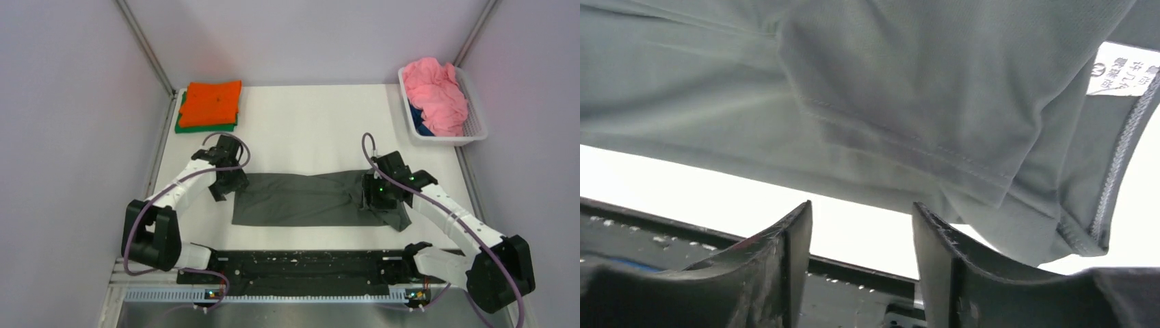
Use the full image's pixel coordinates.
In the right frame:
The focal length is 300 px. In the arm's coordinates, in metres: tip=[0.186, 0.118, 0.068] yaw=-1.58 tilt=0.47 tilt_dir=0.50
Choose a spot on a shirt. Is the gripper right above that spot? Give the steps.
Shirt: at (887, 88)
Going straight down, the gripper lands at: (884, 159)
Error right in the picture ≈ 0.002 m
Error up in the picture ≈ 0.047 m
Picture right, in the arm's axes = (cos(yaw), sin(yaw)) = (cos(-1.58), sin(-1.58)) = (-0.009, -1.000)
Picture up, in the arm's axes = (-sin(yaw), cos(yaw)) = (1.000, -0.009)
Move = error right × picture right + error up × picture up = 0.002 × (-0.009, -1.000) + 0.047 × (1.000, -0.009) = (0.047, -0.002) m
Goal = tip + move = (0.186, 0.118) + (0.047, -0.002) = (0.233, 0.116) m
Distance to move = √(0.047² + (-0.002)²) = 0.047 m
Lined up (within 0.02 m)? 0.047 ≥ 0.02, so no
